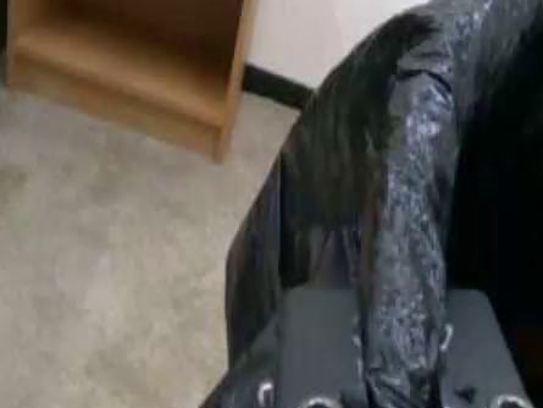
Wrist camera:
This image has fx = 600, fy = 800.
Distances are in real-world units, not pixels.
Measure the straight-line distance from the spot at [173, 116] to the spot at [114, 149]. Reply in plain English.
Taking depth into account, the spot at [173, 116] and the spot at [114, 149] are 120 mm apart.

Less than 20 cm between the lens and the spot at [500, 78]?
yep

